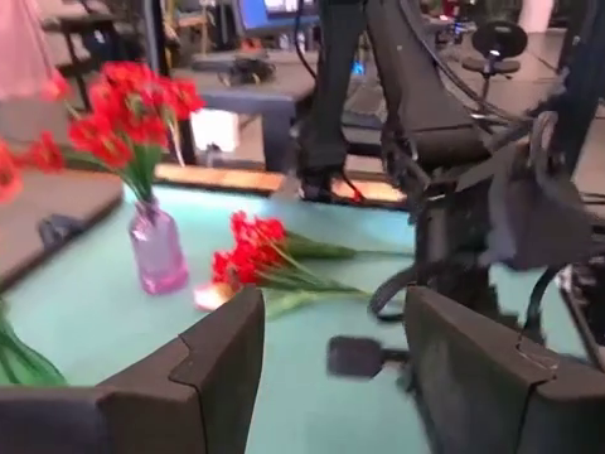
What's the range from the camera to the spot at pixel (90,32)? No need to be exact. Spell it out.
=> three thousand seven hundred millimetres
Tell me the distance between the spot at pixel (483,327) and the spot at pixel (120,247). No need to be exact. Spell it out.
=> six hundred fifty-two millimetres
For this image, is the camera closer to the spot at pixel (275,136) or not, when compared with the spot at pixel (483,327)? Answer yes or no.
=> no
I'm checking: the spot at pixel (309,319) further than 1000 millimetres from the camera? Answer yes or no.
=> no
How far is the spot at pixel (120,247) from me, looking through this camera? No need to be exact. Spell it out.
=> six hundred forty-four millimetres
